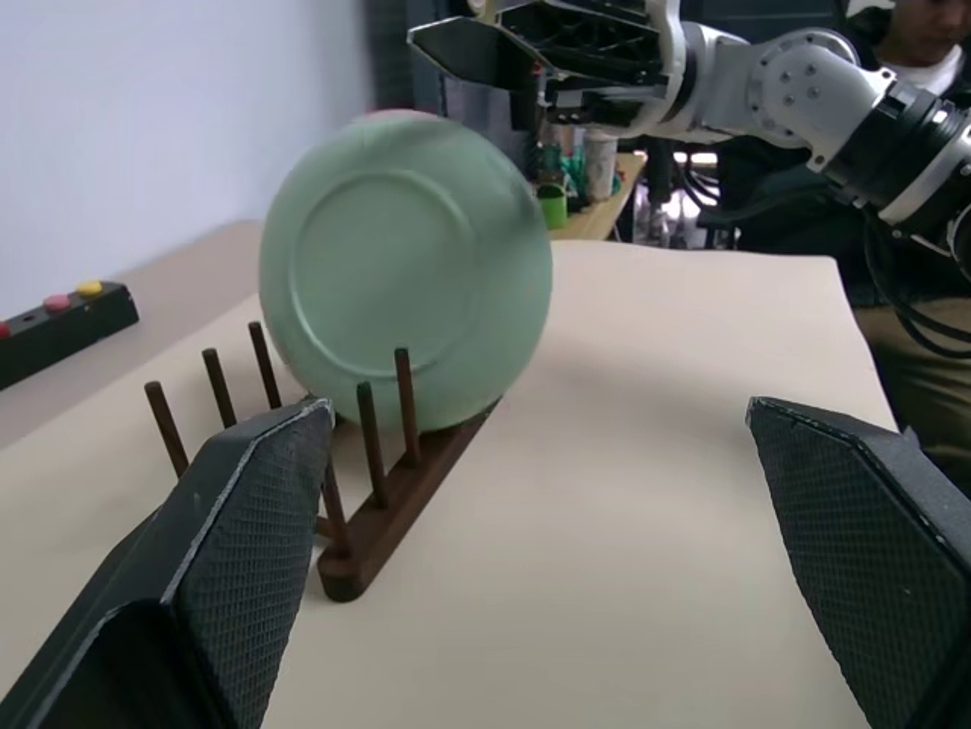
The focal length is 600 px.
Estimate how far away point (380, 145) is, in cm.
31.6
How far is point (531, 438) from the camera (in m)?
0.371
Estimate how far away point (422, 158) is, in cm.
31.6
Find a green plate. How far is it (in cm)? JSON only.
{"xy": [405, 239], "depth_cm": 32.5}
